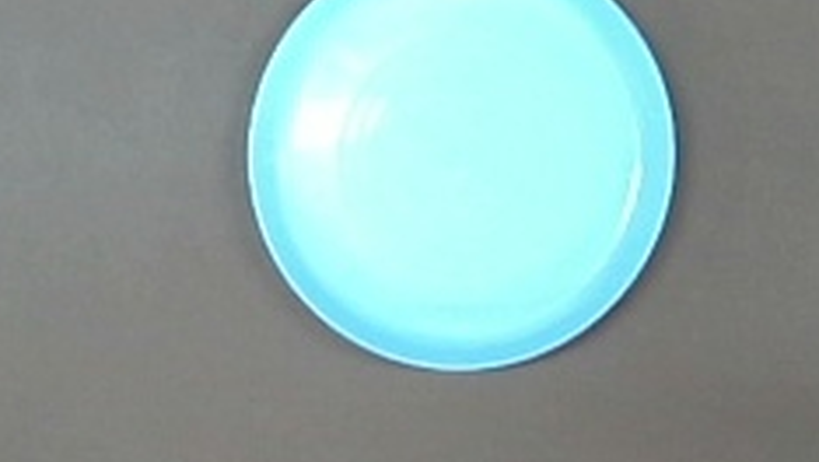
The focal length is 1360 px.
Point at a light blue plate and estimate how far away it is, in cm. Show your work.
Location: (463, 145)
Edge pixels: (250, 155), (673, 155)
Apparent span = 673 - 250 = 423 px
True span: about 18.5 cm
Distance = focal length * true span / apparent span = 1360 * 18.5 / 423 = 59.5 cm
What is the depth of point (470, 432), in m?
0.622
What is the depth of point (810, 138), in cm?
59.6
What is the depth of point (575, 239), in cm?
60.1
